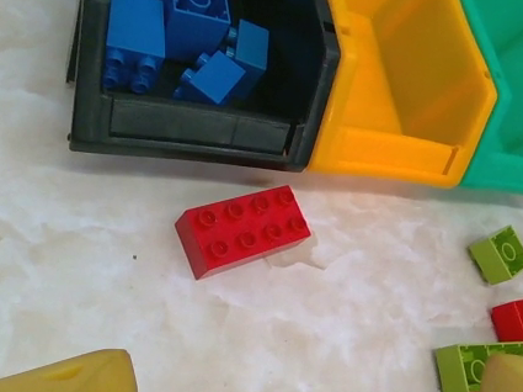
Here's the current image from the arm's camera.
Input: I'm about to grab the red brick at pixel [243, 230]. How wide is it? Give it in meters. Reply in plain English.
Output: A grasp on the red brick at pixel [243, 230] requires a jaw opening of about 0.032 m.
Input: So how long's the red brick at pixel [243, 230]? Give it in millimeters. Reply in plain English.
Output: The longest side of the red brick at pixel [243, 230] is approximately 66 mm.
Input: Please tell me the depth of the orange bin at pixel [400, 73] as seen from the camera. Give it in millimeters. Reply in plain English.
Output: From where the picture was taken, the orange bin at pixel [400, 73] is about 373 mm away.
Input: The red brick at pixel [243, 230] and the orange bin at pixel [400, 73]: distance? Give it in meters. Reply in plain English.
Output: The red brick at pixel [243, 230] and the orange bin at pixel [400, 73] sit about 0.203 m from each other.
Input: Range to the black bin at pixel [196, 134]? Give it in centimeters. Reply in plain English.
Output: The z-distance from the camera to the black bin at pixel [196, 134] is 23.4 cm.
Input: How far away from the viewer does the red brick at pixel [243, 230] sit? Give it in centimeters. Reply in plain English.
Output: The depth of the red brick at pixel [243, 230] is 24.1 cm.
